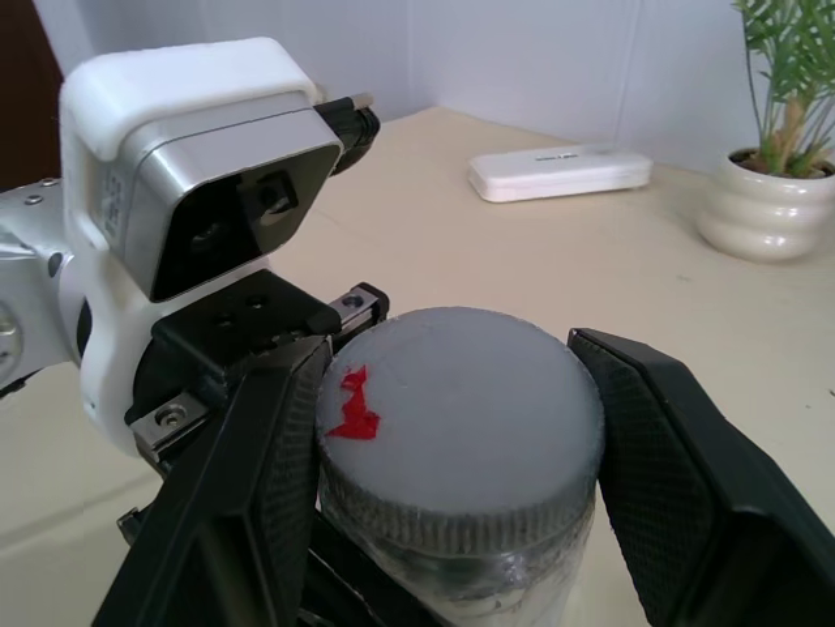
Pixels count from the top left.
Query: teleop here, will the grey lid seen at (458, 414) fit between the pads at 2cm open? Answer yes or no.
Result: no
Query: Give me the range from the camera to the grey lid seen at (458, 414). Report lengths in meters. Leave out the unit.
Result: 0.083
